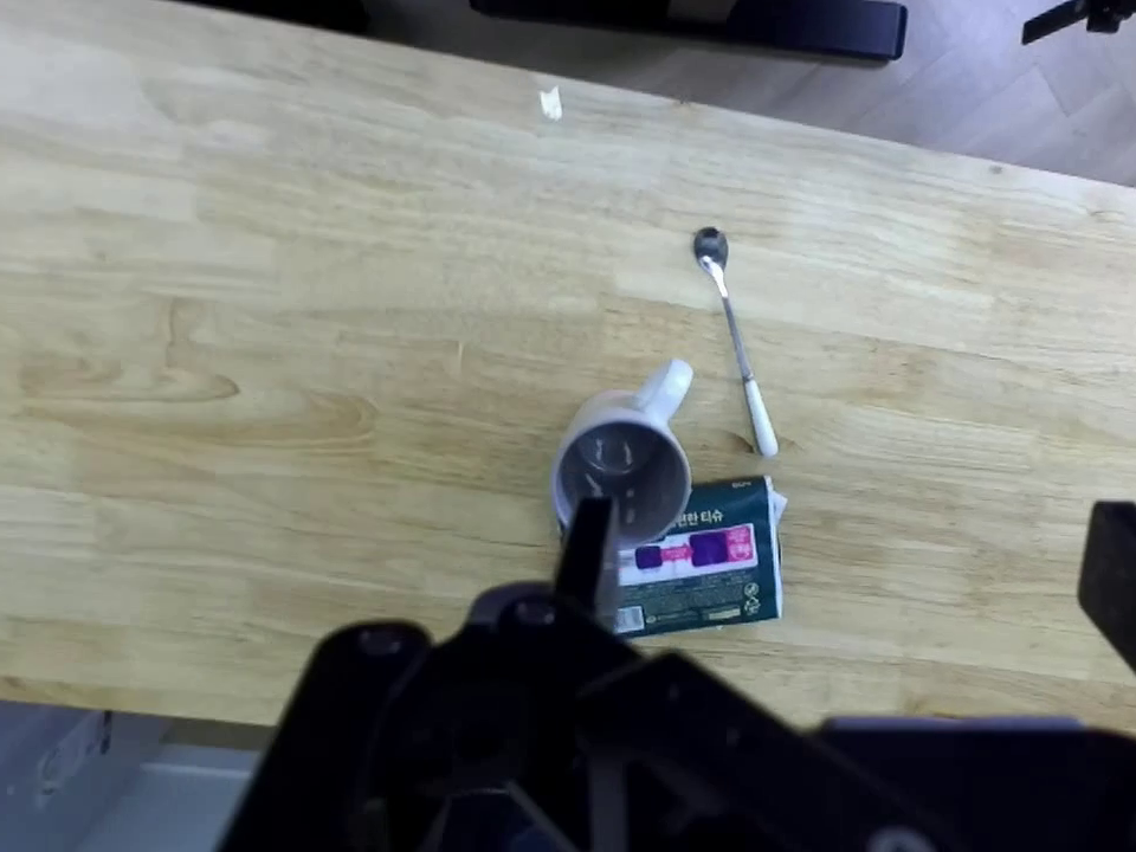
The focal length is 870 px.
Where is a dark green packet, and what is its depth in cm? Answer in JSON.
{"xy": [702, 578], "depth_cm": 64.7}
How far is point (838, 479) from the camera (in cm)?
67.1
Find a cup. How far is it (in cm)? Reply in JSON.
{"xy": [623, 459], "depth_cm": 64.1}
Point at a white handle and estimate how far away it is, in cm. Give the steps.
Pixel: (754, 394)
Edge pixels: (750, 378), (769, 455)
Apparent size = √((769 - 750)² + (455 - 378)²) = 79 px
Actual size ≈ 6.0 cm
Depth = focal length · actual size / apparent size = 870 · 6.0 / 79 = 66.1 cm
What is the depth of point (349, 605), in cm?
66.0
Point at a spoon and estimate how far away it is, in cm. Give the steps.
Pixel: (712, 250)
Edge pixels: (705, 227), (762, 454)
Apparent size = √((762 - 705)² + (454 - 227)²) = 234 px
Actual size ≈ 17.2 cm
Depth = focal length · actual size / apparent size = 870 · 17.2 / 234 = 63.9 cm
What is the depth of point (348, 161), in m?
0.583
